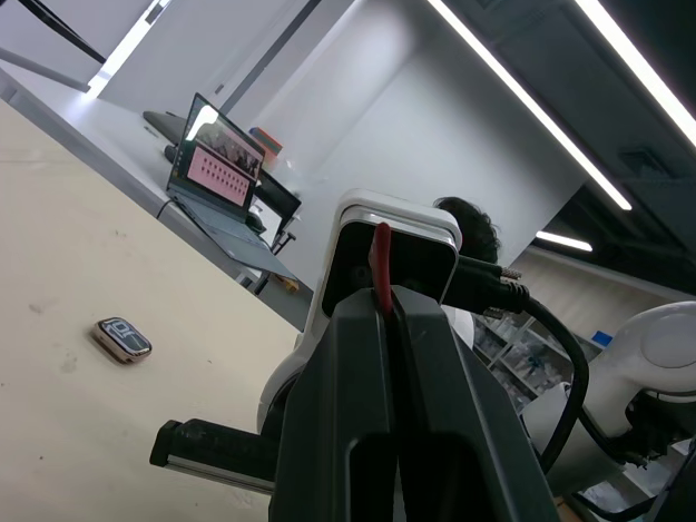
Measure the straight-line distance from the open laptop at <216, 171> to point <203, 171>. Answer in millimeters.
I get 59 mm.
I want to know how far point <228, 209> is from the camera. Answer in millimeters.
1211 mm from the camera.
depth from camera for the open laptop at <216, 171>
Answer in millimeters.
1139 mm from the camera.
